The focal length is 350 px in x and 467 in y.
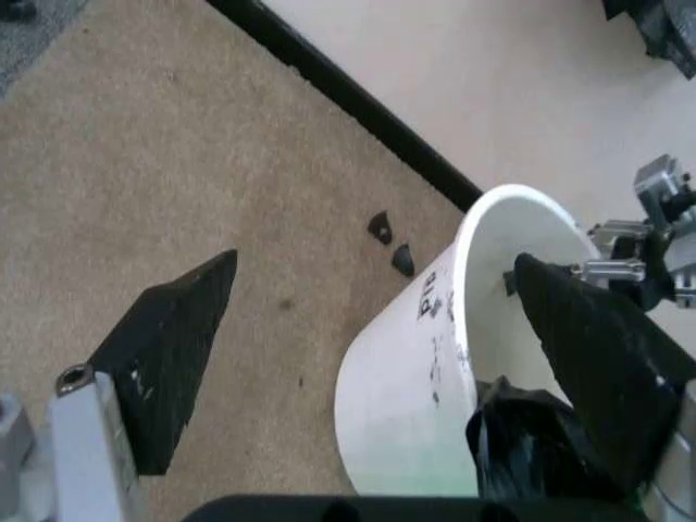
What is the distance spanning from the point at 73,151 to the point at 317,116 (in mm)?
347

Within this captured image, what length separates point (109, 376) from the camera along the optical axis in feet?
0.228

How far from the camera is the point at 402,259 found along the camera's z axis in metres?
0.602

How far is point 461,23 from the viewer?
494 millimetres

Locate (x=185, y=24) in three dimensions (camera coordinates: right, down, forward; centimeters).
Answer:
(-25.0, -27.9, 53.2)

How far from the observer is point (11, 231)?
0.360 meters

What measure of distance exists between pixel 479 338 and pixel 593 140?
1.034 feet

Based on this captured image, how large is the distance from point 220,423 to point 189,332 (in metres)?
0.346

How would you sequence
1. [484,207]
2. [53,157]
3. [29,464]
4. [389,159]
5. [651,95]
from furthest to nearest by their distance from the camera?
[389,159]
[651,95]
[53,157]
[484,207]
[29,464]

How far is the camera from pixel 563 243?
0.373 m

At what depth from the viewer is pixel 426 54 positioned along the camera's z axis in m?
0.537

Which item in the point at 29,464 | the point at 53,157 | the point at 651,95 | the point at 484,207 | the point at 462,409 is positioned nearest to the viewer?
the point at 29,464

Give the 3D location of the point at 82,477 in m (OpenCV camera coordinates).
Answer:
(-0.044, 0.026, 0.057)

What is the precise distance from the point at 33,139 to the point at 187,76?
197 mm

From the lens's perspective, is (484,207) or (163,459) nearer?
(163,459)

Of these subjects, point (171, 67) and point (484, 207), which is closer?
point (484, 207)

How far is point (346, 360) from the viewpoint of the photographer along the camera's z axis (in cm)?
47.2

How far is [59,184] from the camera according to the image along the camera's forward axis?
39.2cm

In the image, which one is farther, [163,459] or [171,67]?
[171,67]

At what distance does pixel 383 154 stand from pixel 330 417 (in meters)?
0.369

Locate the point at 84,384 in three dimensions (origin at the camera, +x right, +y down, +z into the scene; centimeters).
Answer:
(-5.2, 1.7, 6.8)

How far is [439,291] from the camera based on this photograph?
0.284 metres

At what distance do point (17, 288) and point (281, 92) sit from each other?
397mm
